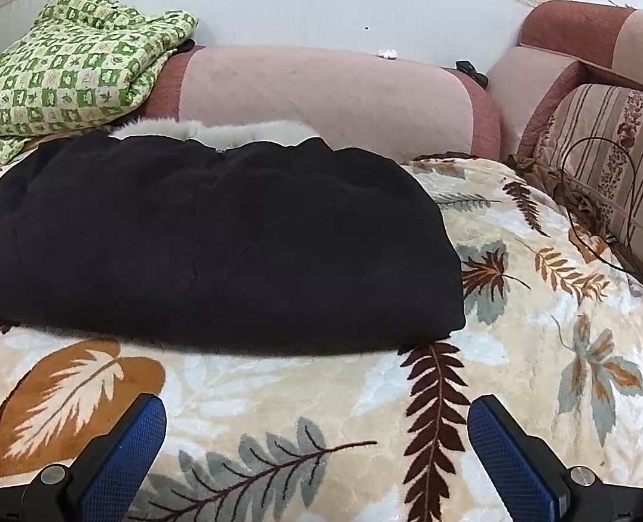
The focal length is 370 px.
> What distance is pixel (296, 111) from the camera at, in centimeters? Round it. Don't use digits.
sixty-eight centimetres
> What distance is pixel (446, 394) from the camera at, in centimeters? Round it. Don't use digits.
twenty-five centimetres
> What distance is pixel (364, 369) from the camera at, in centimeters? Round it. Don't use digits.
twenty-seven centimetres
> What distance is pixel (55, 407) from the camera at, in centimeters? Round it. Don't use digits.
nineteen centimetres
